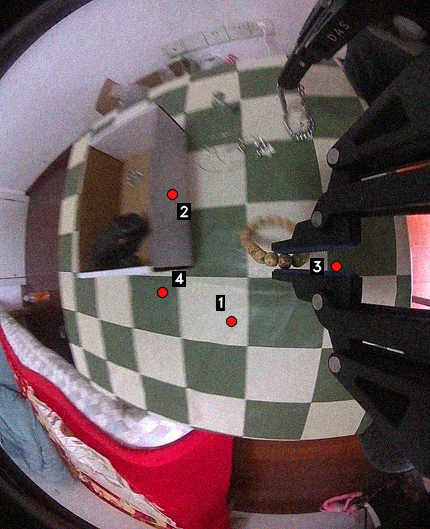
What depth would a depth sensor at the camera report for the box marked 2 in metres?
0.188
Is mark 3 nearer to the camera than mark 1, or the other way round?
mark 3
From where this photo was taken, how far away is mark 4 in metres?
0.235
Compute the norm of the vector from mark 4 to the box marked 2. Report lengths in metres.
0.115
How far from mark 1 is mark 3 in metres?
0.121
